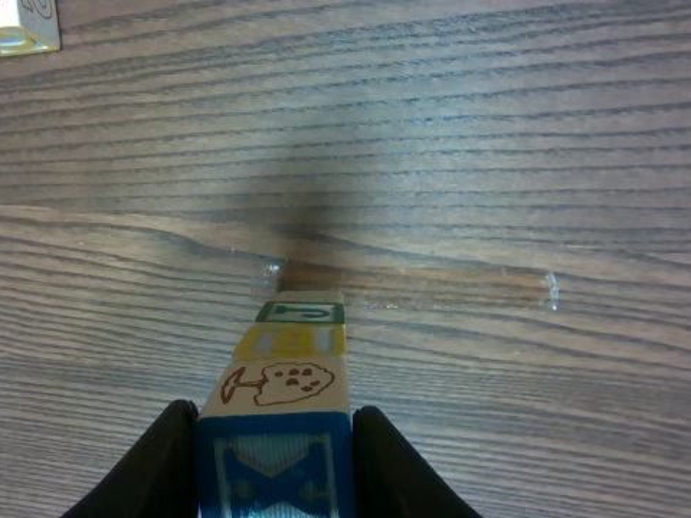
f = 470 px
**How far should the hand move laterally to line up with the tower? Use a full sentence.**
The lateral shift required before the jaws line up with the tower is 0.1 cm left.

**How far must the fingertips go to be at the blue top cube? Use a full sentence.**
The straight-line distance between the gripper tips and the blue top cube is 1.9 cm.

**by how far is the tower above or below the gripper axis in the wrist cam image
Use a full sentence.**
To line the gripper up with the tower in its own frame, it must move 1.0 cm up.

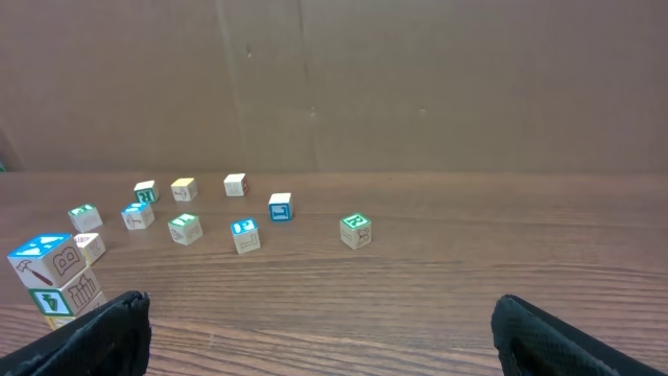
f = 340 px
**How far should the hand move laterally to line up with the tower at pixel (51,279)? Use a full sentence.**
The lateral shift required before the jaws line up with the tower at pixel (51,279) is 22.5 cm left.

